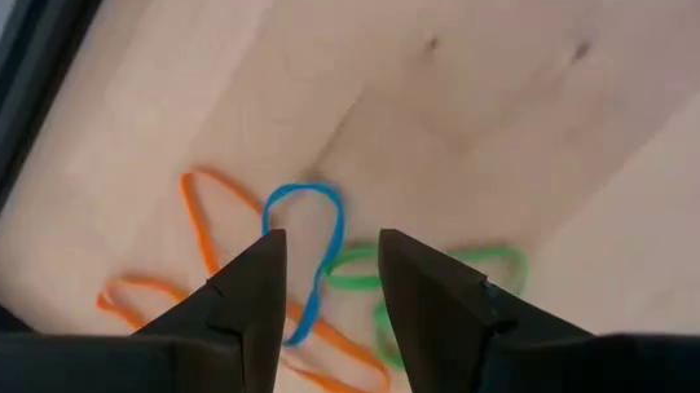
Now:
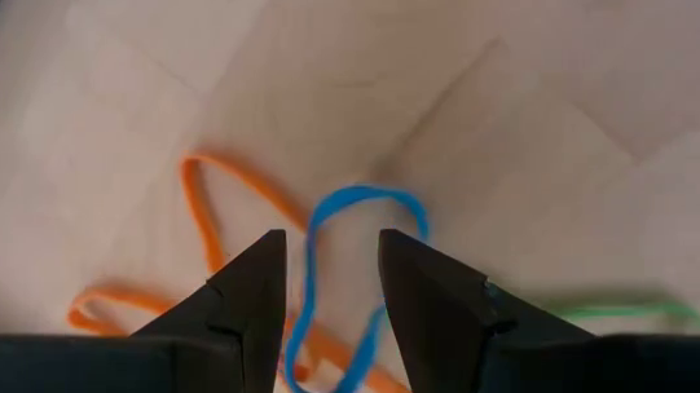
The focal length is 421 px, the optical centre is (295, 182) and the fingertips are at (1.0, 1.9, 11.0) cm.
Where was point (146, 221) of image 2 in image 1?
[157, 222]
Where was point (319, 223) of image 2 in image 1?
[270, 209]
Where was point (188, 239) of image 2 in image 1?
[186, 233]
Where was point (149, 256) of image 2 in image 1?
[158, 249]
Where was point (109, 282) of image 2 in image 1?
[128, 272]
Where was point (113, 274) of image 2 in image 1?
[131, 266]
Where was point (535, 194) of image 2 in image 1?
[407, 183]
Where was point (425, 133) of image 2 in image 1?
[334, 148]
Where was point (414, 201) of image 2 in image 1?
[334, 193]
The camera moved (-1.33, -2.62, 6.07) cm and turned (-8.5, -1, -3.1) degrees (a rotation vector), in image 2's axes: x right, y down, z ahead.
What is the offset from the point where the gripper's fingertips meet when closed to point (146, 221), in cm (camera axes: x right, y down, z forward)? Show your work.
Match in image 1: (157, 222)
Lens distortion: small
Corrected for the turn = (157, 222) rotated by (8.5, 1, 3.1) degrees = (165, 152)
Parallax in y = 152 - 221 = -69 px
Pixels from centre = 152 - 182 = -30 px
Depth = (focal length * move down - pixels from centre * move ahead) / parallax = (421 * (-2.62) - (-30) * 6.07) / (-69) = (-1103.02 - (-182.1)) / (-69) = -920.92 / (-69) = 13.3 cm
Right of the camera = (x - centre x) * depth / focal length = (146 - 295) * 13.3 / 421 = -4.7 cm
Down from the camera = (y - centre y) * depth / focal length = (221 - 182) * 13.3 / 421 = 1.2 cm
Offset = (right, down, depth) - fingertips = (-4.7, 1.2, 13.3) - (1.0, 1.9, 11.0) = (-5.7, -0.7, 2.3) cm
Between the fingers? no
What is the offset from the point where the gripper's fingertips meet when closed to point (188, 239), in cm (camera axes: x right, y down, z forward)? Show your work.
Match in image 1: (186, 233)
Lens distortion: small
Corrected for the turn = (186, 233) rotated by (8.5, 1, 3.1) degrees = (194, 165)
Parallax in y = 165 - 239 = -74 px
Pixels from centre = 165 - 182 = -17 px
Depth = (focal length * move down - pixels from centre * move ahead) / parallax = (421 * (-2.62) - (-17) * 6.07) / (-74) = (-1103.02 - (-103.19)) / (-74) = -999.83 / (-74) = 13.5 cm
Right of the camera = (x - centre x) * depth / focal length = (188 - 295) * 13.5 / 421 = -3.4 cm
Down from the camera = (y - centre y) * depth / focal length = (239 - 182) * 13.5 / 421 = 1.8 cm
Offset = (right, down, depth) - fingertips = (-3.4, 1.8, 13.5) - (1.0, 1.9, 11.0) = (-4.4, -0.1, 2.5) cm
Between the fingers? no
